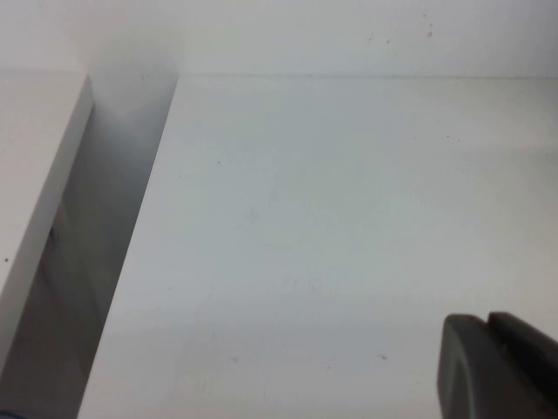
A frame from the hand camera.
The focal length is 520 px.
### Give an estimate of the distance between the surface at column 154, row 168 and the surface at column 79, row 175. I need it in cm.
28.0

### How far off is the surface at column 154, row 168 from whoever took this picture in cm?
44.7

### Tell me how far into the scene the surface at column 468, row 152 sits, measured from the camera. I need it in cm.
47.4

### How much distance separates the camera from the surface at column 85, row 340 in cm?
80.0

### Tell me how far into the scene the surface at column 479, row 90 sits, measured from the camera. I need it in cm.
56.8

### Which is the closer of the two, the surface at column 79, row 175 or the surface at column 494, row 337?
surface at column 494, row 337

